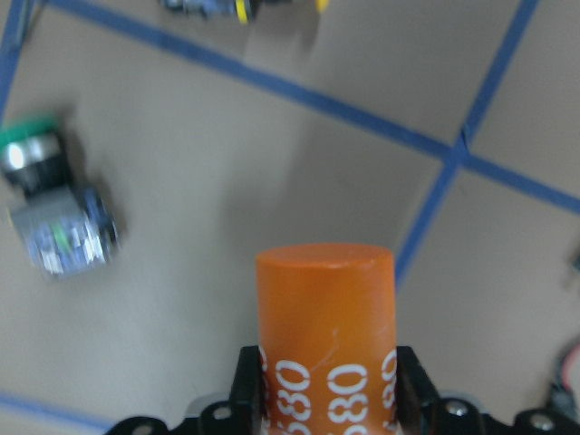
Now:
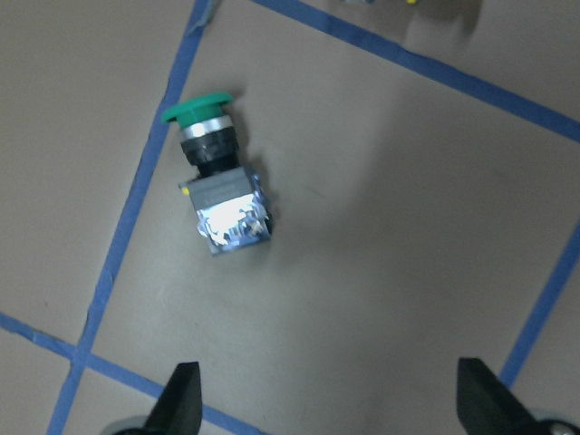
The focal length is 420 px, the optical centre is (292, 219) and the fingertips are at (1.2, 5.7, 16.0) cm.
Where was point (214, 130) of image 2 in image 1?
[36, 159]
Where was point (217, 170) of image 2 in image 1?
[43, 196]
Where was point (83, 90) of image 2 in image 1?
out of view
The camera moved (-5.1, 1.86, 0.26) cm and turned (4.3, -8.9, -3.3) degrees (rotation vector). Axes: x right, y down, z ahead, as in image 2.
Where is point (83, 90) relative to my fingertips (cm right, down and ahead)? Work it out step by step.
Match in image 1: out of view, so can't triangulate
Depth by eye: about 24.0 cm
Right of the camera = (x - centre x) * depth / focal length = (83 - 292) * 24.0 / 420 = -11.9 cm
Down from the camera = (y - centre y) * depth / focal length = (90 - 219) * 24.0 / 420 = -7.4 cm
Offset = (right, down, depth) - fingertips = (-11.9, -7.4, 24.0) - (1.2, 5.7, 16.0) = (-13.1, -13.1, 8.0) cm
Is that point where the fingertips would close? no
